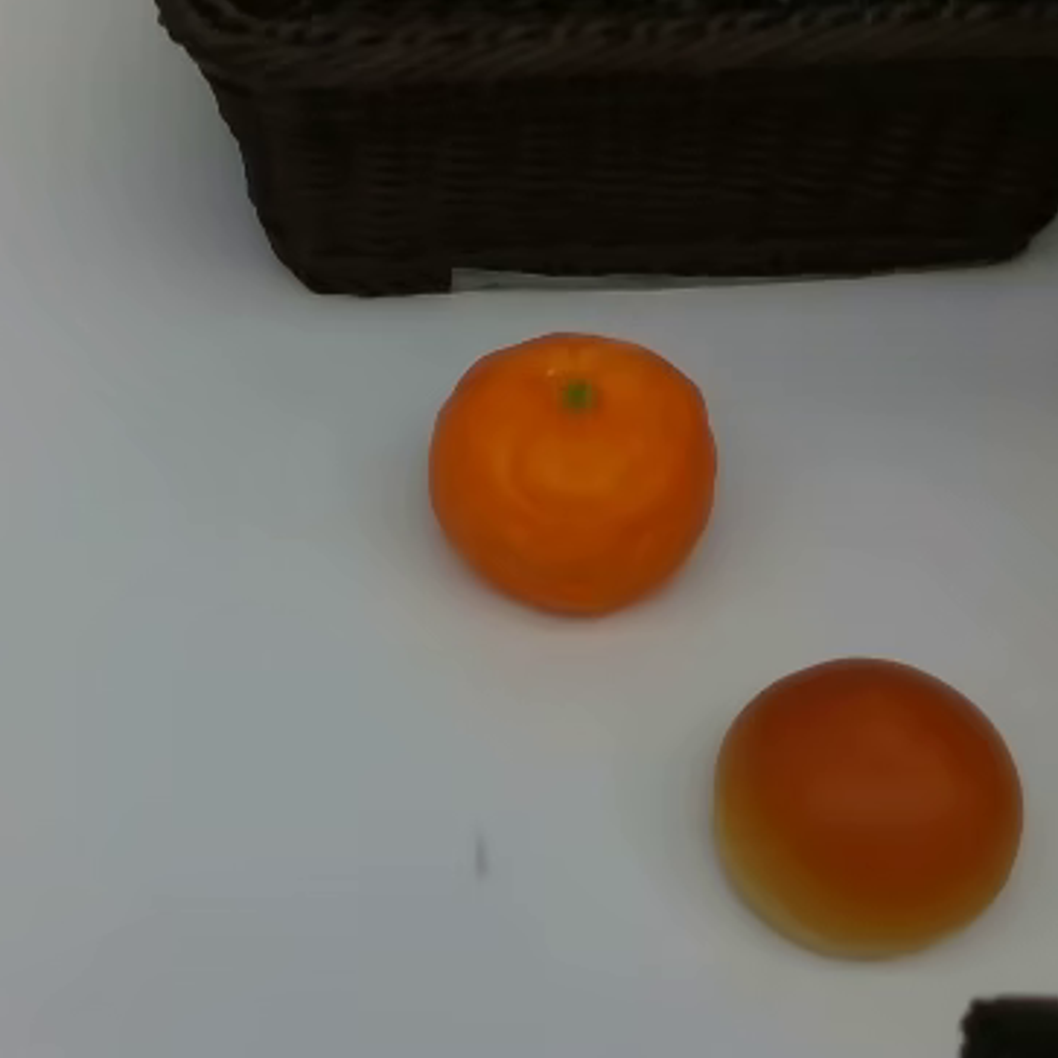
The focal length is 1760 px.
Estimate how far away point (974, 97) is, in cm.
44.8
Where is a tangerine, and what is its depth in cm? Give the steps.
Location: (575, 470)
Edge pixels: (429, 475), (715, 475)
Apparent span = 715 - 429 = 286 px
Physical span ≈ 6.8 cm
Depth = focal length * physical span / apparent span = 1760 * 6.8 / 286 = 41.8 cm
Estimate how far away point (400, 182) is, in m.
0.47
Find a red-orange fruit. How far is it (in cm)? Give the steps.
Location: (872, 808)
Edge pixels: (715, 808), (1021, 808)
Apparent span = 1021 - 715 = 306 px
Physical span ≈ 6.1 cm
Depth = focal length * physical span / apparent span = 1760 * 6.1 / 306 = 35.1 cm
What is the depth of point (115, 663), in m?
0.42
